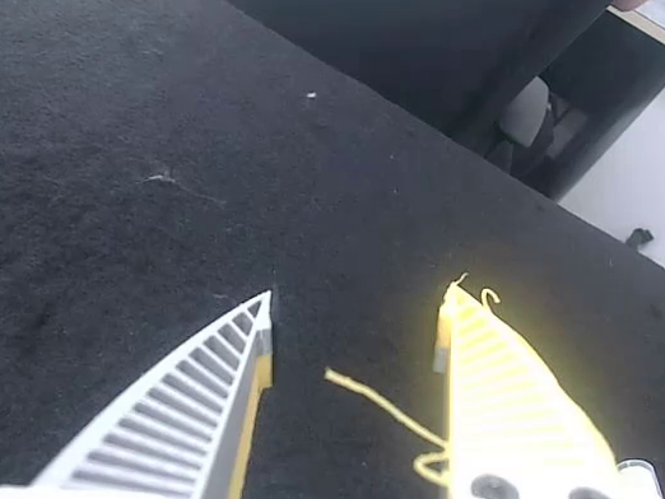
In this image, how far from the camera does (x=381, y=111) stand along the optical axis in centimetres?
45.6

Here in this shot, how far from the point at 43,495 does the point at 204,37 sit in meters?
0.406

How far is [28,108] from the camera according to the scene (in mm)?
308

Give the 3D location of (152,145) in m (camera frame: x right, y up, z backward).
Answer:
(-0.101, 0.058, -0.324)

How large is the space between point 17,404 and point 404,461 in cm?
15.0

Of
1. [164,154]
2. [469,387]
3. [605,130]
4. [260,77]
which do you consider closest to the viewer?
[469,387]

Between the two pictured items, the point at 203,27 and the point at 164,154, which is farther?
the point at 203,27

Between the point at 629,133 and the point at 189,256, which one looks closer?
the point at 189,256

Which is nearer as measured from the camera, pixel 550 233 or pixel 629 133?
pixel 550 233

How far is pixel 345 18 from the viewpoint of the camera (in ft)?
2.312

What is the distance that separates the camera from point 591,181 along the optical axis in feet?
6.630

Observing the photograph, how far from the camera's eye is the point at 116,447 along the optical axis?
0.087m

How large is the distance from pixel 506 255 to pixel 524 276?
0.019m

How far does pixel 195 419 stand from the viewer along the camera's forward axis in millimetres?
94

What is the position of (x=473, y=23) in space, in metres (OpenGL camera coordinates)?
(0.160, 0.258, -0.649)

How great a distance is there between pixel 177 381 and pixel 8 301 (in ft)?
0.533

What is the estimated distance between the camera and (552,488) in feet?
0.255

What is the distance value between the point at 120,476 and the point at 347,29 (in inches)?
27.76

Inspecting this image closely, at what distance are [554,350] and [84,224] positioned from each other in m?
0.262

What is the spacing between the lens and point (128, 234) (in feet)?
0.901

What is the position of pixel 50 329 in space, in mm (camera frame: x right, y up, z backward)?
(-109, -31, -228)

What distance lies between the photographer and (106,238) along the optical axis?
0.268m

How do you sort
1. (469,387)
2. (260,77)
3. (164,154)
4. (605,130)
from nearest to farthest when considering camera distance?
1. (469,387)
2. (164,154)
3. (260,77)
4. (605,130)
